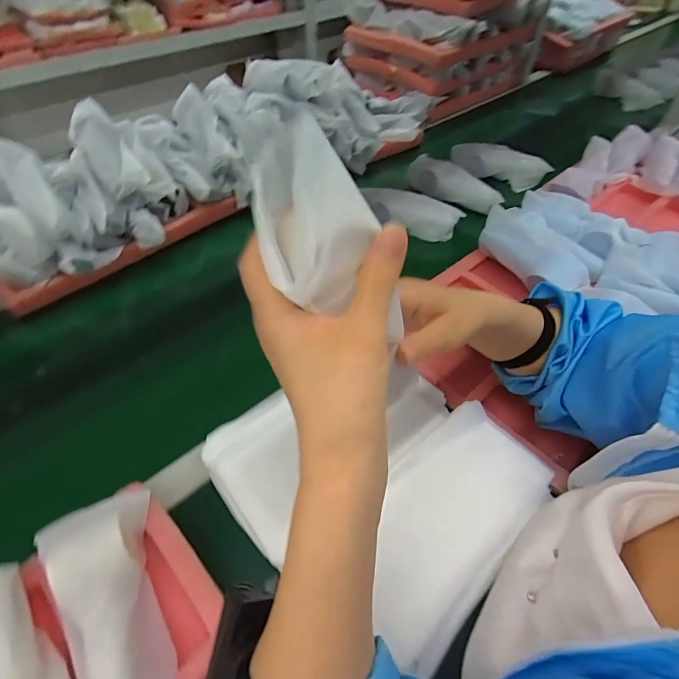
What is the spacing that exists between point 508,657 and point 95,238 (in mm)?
706

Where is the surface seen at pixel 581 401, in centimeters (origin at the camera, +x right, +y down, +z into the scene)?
(23.8, 6.1, 37.3)

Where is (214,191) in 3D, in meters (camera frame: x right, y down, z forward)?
(-0.229, -0.273, 0.699)

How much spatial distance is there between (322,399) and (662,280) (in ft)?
1.871

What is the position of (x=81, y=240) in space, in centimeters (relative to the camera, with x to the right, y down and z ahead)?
(-40.3, -15.6, 59.5)

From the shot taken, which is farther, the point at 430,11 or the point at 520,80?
the point at 520,80

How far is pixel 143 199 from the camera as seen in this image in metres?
0.647

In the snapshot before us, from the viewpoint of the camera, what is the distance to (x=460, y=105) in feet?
3.662

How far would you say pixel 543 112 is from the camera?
54.64 inches

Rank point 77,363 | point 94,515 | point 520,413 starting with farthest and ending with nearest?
point 77,363 > point 520,413 > point 94,515

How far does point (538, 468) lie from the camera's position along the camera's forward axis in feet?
1.264

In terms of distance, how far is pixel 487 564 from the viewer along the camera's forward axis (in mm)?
332

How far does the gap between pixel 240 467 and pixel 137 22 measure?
2.190 meters

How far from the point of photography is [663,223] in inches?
27.18

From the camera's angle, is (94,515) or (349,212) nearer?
(349,212)

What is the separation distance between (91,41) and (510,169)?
6.655ft

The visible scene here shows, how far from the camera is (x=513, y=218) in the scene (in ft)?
1.985

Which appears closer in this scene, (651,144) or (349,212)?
(349,212)

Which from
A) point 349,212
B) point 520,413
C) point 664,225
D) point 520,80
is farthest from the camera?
point 520,80

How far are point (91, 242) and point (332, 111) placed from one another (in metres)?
0.546

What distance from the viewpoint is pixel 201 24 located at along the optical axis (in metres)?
2.177

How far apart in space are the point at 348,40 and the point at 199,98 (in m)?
0.565

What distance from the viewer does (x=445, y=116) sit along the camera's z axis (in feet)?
3.591
